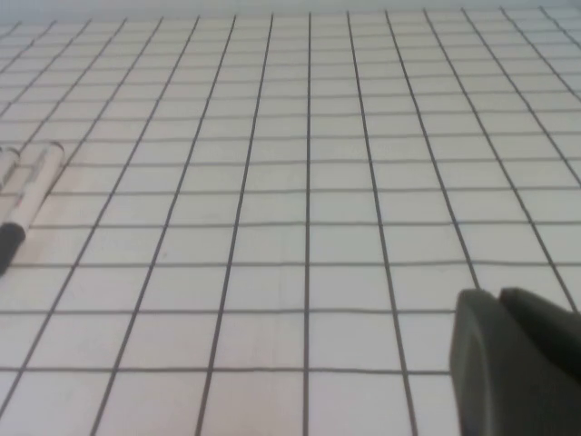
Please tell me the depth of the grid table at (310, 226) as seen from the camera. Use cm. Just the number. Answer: 35.9
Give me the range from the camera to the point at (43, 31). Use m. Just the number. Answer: 0.702
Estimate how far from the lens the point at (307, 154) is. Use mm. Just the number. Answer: 432
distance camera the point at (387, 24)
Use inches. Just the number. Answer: 26.0
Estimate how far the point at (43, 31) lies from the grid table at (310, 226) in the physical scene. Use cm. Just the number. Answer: 53.1
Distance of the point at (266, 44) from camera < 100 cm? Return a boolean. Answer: True
